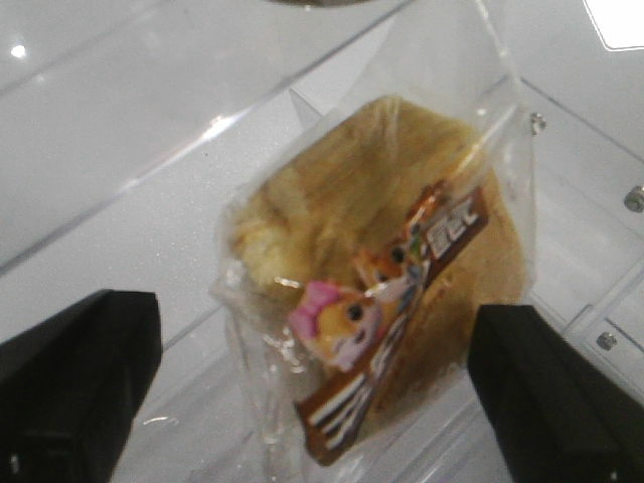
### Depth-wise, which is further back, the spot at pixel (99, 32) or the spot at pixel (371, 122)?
The spot at pixel (99, 32) is the more distant one.

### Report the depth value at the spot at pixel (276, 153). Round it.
I'd estimate 33 cm.

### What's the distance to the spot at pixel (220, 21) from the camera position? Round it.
I'd estimate 39 cm.

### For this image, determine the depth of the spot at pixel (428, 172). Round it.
About 13 cm from the camera.

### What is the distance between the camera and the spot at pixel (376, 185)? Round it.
Looks like 13 cm.

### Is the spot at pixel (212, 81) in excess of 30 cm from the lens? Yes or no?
yes

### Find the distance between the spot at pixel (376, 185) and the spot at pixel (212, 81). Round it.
27 cm

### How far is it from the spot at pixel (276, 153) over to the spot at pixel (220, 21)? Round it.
Somewhere around 14 cm.

